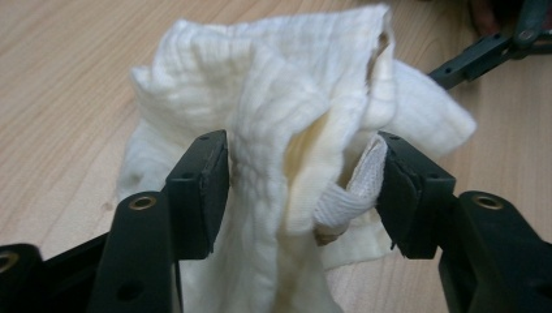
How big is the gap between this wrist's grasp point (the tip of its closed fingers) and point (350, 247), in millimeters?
41

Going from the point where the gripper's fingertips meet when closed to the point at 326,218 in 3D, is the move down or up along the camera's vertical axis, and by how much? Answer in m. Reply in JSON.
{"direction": "down", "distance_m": 0.017}

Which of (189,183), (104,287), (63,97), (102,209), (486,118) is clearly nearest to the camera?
(104,287)

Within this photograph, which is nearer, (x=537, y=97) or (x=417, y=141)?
(x=417, y=141)

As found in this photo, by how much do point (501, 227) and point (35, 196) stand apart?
16.1 centimetres

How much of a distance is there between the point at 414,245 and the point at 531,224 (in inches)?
5.03

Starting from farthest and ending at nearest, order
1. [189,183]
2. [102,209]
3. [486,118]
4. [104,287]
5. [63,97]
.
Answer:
[486,118], [63,97], [102,209], [189,183], [104,287]

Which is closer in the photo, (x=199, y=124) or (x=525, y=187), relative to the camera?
(x=199, y=124)

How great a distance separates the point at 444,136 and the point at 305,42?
0.243 feet

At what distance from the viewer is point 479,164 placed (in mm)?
162

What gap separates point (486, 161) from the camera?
0.164m

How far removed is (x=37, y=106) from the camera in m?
0.136

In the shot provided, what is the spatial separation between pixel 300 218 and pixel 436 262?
8.8 centimetres

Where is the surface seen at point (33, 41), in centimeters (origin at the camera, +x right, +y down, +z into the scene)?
(-13.2, -6.3, 15.3)

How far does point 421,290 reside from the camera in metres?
0.125

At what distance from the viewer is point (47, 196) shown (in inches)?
4.68

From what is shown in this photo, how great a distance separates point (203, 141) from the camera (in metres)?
0.097

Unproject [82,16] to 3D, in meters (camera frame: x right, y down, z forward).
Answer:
(-0.114, -0.083, 0.166)

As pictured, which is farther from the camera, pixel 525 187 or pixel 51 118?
pixel 525 187

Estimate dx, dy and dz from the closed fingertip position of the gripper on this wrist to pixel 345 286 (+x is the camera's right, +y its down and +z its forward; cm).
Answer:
(2.0, 5.3, 0.9)

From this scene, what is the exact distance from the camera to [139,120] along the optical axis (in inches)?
5.30

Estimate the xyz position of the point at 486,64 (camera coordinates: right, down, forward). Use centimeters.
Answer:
(11.4, -5.0, 15.1)

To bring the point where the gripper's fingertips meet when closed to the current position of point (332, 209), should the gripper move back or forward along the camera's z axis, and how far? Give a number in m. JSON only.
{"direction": "back", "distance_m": 0.025}

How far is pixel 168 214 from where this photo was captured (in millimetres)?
66

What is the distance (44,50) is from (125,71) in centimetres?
4.4

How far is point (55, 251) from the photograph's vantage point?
11.1cm

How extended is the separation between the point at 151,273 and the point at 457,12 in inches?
11.04
